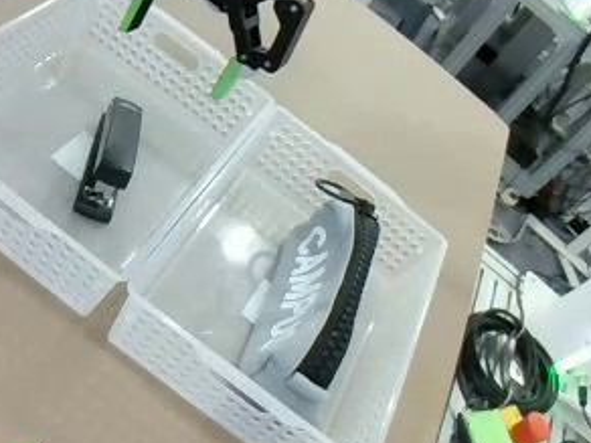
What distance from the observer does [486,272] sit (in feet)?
3.520

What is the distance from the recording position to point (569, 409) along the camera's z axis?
39.00 inches

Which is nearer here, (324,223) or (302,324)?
(302,324)

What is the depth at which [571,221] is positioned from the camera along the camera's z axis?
9.592ft

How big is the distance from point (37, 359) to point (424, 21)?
8.852 feet

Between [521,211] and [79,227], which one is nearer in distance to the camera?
[79,227]

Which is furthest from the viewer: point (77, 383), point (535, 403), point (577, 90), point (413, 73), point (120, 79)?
point (577, 90)

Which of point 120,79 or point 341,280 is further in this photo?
point 120,79

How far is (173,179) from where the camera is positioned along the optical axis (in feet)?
2.157

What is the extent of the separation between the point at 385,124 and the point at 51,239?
545 millimetres

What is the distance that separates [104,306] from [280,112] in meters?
0.256

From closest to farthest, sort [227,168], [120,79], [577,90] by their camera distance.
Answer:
[227,168]
[120,79]
[577,90]

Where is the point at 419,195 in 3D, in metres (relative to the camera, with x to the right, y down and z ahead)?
(0.149, -0.031, 0.867)

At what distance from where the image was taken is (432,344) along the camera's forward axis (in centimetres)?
72.2

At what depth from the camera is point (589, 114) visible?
2.620 m

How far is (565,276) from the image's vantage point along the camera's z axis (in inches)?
108.28

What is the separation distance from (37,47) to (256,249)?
269 mm

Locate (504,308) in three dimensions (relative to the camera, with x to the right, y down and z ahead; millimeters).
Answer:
(309, 124, 1044)

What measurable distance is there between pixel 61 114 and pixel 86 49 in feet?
0.336

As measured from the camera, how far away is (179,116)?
70.9 cm

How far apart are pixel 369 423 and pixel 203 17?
52.6 centimetres

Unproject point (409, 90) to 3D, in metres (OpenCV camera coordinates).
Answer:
(0.164, -0.184, 1.020)

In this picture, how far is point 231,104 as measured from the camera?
2.291 feet
